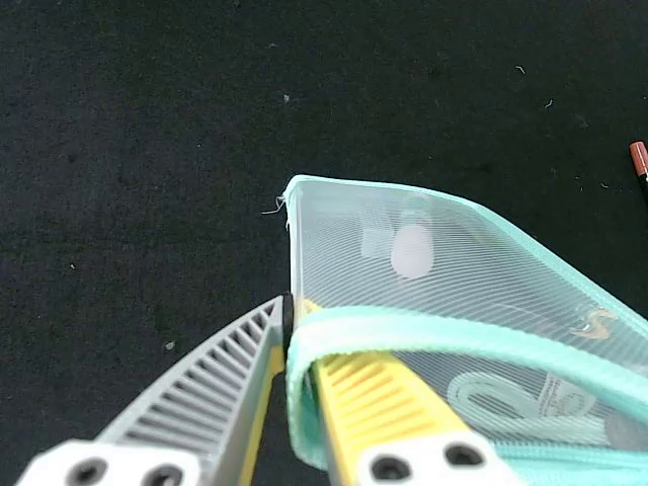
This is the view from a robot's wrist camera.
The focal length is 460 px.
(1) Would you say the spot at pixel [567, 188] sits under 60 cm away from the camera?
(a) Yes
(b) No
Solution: (a) Yes
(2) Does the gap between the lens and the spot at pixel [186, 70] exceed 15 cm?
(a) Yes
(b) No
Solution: (a) Yes
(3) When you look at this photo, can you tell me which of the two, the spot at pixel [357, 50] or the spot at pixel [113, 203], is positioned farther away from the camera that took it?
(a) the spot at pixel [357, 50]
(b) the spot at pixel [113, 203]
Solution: (a) the spot at pixel [357, 50]
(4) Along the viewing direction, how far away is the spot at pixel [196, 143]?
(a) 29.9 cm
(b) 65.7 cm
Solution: (a) 29.9 cm
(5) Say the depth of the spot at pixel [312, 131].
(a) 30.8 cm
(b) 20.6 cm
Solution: (a) 30.8 cm
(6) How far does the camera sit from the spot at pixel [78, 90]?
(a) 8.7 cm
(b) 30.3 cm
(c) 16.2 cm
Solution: (b) 30.3 cm
